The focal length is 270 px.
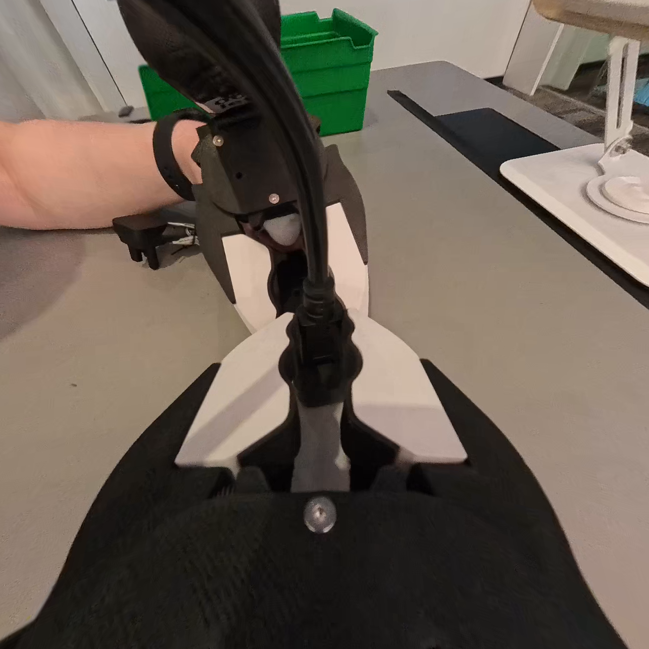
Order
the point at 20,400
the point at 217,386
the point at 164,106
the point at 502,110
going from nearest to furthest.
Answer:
1. the point at 217,386
2. the point at 20,400
3. the point at 164,106
4. the point at 502,110

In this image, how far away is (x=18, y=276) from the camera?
0.267 m

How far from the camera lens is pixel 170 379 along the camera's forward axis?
19.3cm

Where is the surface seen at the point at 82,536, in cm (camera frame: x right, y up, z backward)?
(-4.5, -4.0, -5.1)

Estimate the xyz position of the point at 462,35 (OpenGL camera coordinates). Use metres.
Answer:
(1.164, 2.443, -2.300)

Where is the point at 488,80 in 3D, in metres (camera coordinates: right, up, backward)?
(1.596, 2.364, -2.643)

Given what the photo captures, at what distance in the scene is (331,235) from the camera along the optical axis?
0.166m

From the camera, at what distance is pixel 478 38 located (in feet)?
7.698

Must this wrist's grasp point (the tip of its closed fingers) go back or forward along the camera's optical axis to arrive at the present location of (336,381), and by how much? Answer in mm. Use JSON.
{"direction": "forward", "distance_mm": 22}

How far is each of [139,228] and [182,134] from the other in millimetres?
82

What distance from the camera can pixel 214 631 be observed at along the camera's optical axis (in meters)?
0.038

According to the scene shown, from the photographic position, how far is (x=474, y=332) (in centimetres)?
19.9

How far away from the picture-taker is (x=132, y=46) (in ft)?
6.230

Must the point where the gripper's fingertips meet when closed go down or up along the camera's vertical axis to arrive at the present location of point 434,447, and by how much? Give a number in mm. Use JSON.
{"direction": "down", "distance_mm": 36}

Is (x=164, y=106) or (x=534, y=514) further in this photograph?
(x=164, y=106)

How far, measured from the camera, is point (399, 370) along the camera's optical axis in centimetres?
8.9

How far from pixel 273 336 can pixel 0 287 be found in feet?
1.081

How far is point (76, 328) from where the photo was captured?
0.225 m

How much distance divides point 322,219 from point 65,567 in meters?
0.097

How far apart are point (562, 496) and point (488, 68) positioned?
3717 millimetres

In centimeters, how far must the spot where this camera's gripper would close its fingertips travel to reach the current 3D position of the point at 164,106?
38.2

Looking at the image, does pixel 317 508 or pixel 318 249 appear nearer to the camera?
pixel 317 508

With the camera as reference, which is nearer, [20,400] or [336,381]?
[336,381]

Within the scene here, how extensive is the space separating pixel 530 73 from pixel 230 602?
3.694 meters

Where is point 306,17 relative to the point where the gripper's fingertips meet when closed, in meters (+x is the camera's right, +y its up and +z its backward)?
(-0.028, 0.491, -0.296)

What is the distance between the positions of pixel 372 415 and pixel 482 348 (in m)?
0.154

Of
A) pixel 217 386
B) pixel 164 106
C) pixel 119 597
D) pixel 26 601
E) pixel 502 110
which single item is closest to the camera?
pixel 119 597
